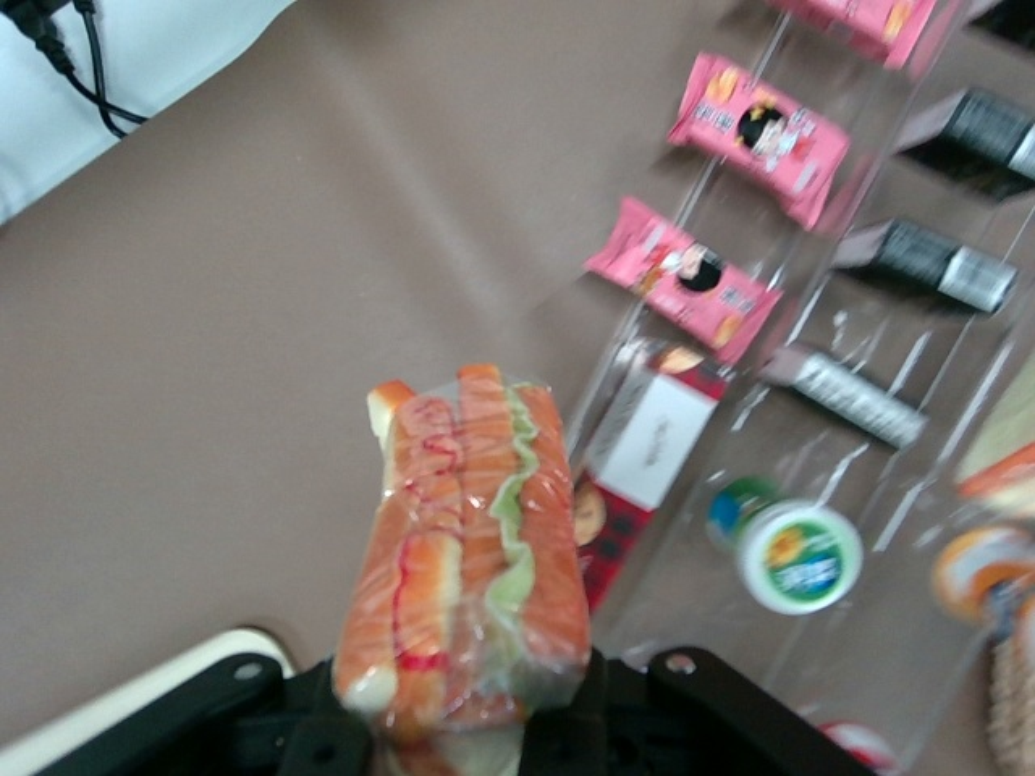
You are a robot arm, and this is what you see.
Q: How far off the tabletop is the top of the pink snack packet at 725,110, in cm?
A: 7.0
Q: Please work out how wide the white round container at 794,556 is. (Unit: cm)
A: 6.0
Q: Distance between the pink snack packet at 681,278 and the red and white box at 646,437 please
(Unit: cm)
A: 11.1
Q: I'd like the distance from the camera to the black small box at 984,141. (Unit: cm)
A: 31.5
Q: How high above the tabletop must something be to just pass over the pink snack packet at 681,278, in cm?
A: 7.0
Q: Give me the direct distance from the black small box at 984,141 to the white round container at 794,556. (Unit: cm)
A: 23.3
